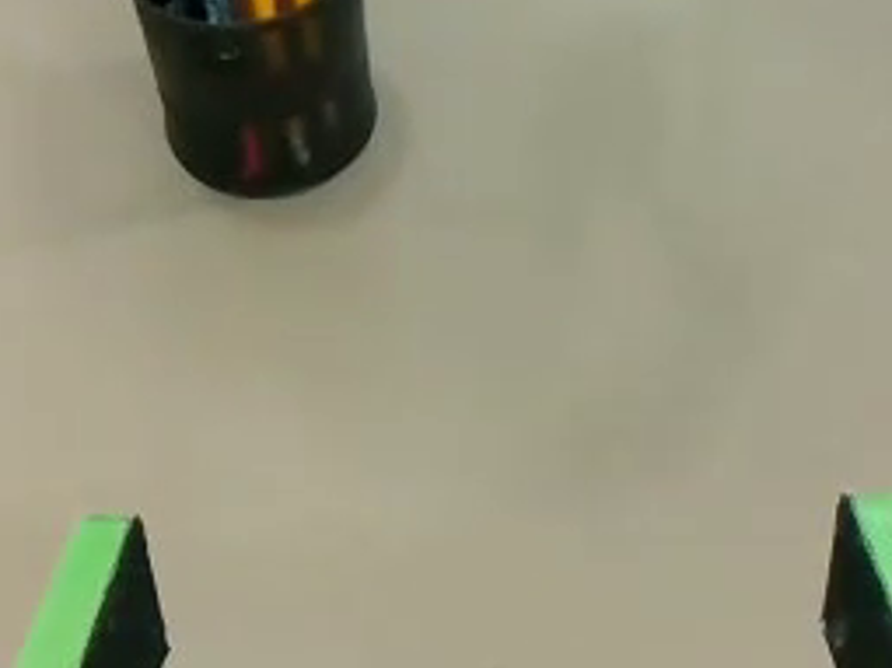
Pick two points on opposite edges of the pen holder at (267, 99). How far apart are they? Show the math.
Real span ≈ 7.3 cm
Edges: (150, 55), (361, 7)
Span in the image = sqrt((361 - 150)^2 + (55 - 7)^2) = 216 px
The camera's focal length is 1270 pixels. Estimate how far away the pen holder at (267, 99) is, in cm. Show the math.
Distance from the camera = focal length * real span / span in the image = 1270 * 7.3 / 216 = 42.9 cm
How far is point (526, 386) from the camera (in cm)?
42.6
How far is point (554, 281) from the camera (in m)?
0.45
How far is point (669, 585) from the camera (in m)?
0.39
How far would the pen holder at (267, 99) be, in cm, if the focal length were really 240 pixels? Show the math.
Distance from the camera = focal length * real span / span in the image = 240 * 7.3 / 216 = 8.1 cm
